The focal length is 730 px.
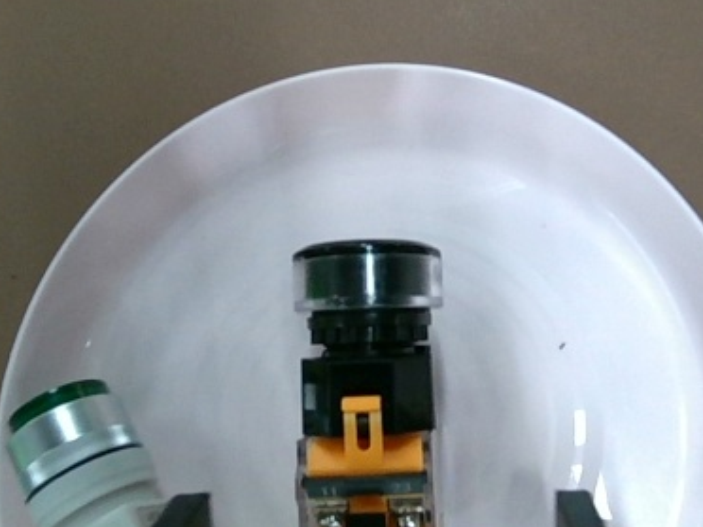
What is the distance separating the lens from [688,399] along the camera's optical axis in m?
0.17

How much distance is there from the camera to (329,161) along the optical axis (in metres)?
0.20

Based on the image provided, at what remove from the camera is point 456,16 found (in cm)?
21.8

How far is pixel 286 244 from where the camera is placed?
0.20 metres

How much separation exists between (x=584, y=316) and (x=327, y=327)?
0.221 ft

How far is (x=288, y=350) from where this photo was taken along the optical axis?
0.19 m

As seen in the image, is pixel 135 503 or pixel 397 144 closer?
pixel 135 503

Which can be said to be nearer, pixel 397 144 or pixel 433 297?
pixel 433 297

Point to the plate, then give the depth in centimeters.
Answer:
[615,289], 18.3 centimeters

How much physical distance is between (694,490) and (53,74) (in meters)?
0.22

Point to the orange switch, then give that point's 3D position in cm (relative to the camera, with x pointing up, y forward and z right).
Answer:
(367,403), at (-2.9, 15.5, 0.4)

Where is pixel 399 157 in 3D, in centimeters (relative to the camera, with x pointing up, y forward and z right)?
(2.9, 20.1, 1.4)

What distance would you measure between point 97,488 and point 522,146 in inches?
5.22

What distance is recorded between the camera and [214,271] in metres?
0.20

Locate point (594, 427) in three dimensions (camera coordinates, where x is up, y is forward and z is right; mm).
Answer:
(-41, 176, 60)

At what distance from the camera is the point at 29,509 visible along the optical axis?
16.6 cm

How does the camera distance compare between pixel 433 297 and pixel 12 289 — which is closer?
pixel 433 297

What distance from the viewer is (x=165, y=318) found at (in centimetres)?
20.2

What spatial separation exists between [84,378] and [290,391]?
5.4 cm
